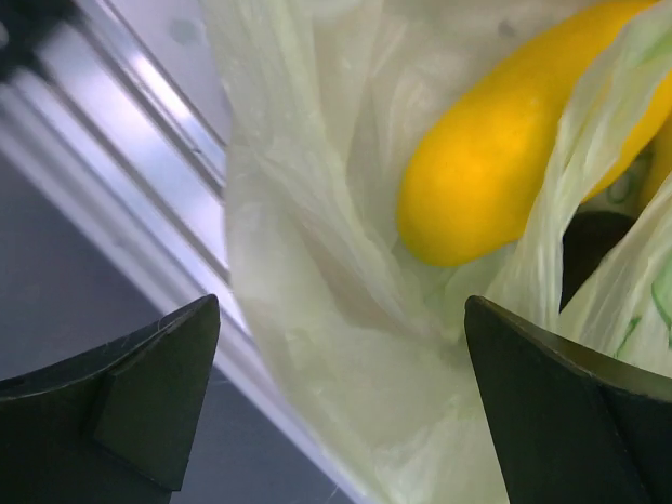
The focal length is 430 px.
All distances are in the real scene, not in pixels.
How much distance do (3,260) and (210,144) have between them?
0.136 meters

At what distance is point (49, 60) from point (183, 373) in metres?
0.160

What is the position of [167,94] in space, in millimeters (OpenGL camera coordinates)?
(-75, 70, -191)

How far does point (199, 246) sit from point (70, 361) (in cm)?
13.0

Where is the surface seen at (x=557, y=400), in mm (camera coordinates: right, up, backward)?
(45, -30, -84)

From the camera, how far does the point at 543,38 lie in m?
0.150

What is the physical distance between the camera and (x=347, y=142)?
185mm

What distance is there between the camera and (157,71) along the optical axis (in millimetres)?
188

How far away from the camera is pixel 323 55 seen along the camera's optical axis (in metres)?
0.176

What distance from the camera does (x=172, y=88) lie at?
190 millimetres

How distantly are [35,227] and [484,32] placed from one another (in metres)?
0.234

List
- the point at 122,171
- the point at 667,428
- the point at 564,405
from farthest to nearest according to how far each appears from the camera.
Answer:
the point at 122,171 > the point at 564,405 > the point at 667,428

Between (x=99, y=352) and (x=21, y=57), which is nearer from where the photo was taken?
(x=99, y=352)

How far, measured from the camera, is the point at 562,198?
126mm

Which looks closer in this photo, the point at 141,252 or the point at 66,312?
the point at 141,252

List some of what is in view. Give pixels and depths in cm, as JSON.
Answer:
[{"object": "yellow fruit", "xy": [509, 151], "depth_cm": 13.8}]

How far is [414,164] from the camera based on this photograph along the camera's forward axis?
0.162m

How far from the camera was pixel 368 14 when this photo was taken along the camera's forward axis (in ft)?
0.564
